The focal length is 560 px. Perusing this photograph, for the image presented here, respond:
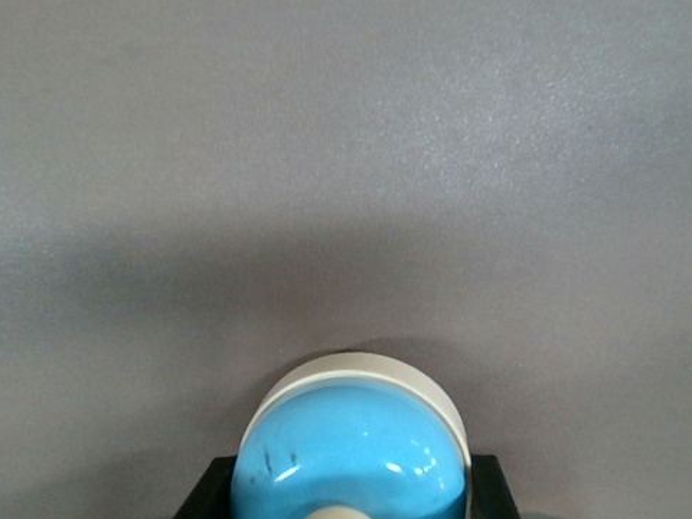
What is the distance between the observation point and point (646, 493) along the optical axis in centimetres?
16.5

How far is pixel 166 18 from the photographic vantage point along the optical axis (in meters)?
0.156

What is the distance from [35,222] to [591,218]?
15.8 centimetres

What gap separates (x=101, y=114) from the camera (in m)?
0.159

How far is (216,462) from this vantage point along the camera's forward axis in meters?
0.150

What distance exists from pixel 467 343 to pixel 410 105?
70mm

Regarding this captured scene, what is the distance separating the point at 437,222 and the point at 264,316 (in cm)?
5.7

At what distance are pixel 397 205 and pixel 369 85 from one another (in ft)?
0.111

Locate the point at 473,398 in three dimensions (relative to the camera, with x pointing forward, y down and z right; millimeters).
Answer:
(164, 42, 38)

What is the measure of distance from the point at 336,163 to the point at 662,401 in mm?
122

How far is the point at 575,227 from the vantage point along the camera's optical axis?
0.517 ft

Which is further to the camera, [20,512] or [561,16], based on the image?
[20,512]

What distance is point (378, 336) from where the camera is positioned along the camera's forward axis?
0.163 m

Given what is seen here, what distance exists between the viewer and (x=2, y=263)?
0.540 ft

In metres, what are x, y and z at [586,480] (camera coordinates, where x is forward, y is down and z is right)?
(0.165, 0.069, 0.074)

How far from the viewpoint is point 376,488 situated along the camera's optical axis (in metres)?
0.124

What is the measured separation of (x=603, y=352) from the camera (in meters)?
0.161

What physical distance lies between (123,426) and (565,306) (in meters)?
0.136

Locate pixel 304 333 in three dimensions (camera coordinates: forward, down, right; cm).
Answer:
(16.3, 2.2, -1.2)
